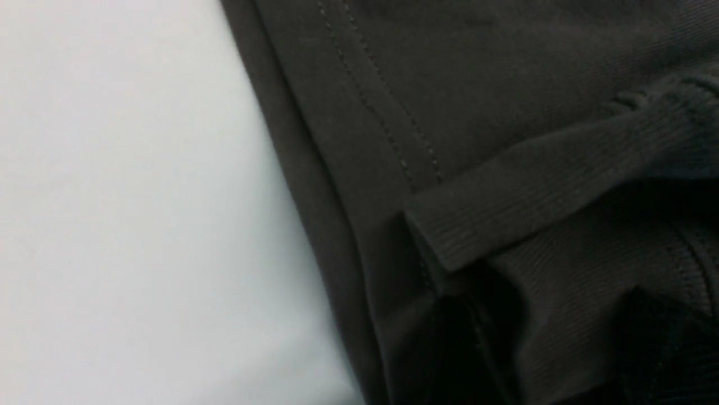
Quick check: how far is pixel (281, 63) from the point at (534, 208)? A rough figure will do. 77 millimetres.
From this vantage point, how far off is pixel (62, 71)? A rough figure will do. 127 millimetres.
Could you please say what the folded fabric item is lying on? A white surface
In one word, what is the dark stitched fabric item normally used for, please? Wearing
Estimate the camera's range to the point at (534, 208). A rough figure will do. 113 millimetres.
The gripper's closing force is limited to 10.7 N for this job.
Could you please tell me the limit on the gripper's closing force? 10.7 N
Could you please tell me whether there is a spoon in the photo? No, there isn't.
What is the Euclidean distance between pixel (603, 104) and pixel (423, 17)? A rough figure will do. 54 millimetres.
